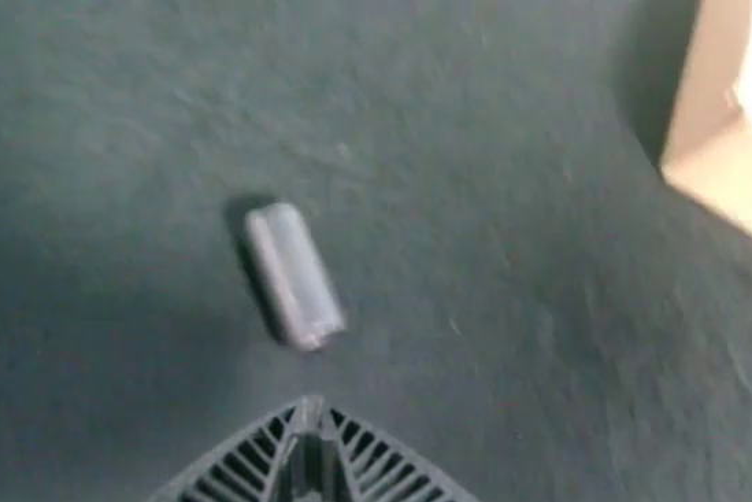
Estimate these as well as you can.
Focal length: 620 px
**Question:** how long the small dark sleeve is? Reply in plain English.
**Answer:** It comes to about 3.8 cm.

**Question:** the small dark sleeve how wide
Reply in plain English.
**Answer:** Close to 1.6 cm.

